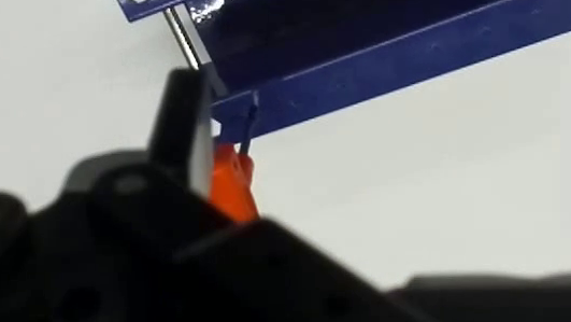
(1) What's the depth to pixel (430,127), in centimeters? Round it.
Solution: Pixel (430,127) sits about 44 centimeters away.
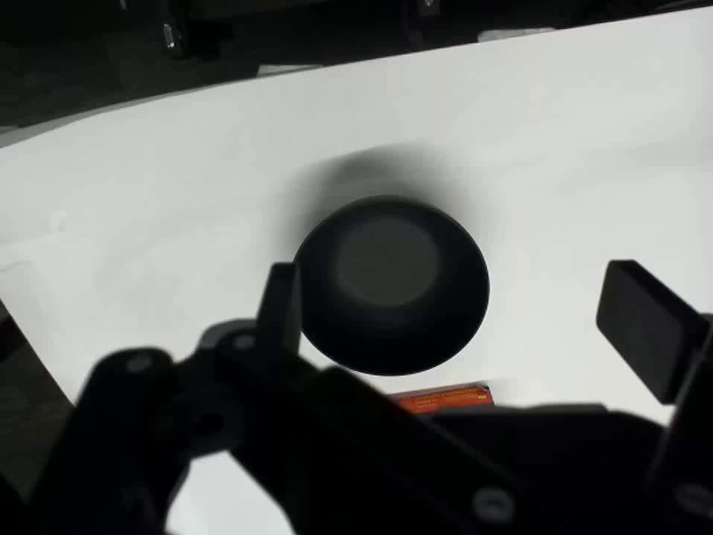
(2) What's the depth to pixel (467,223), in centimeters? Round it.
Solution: Pixel (467,223) sits about 50 centimeters away.
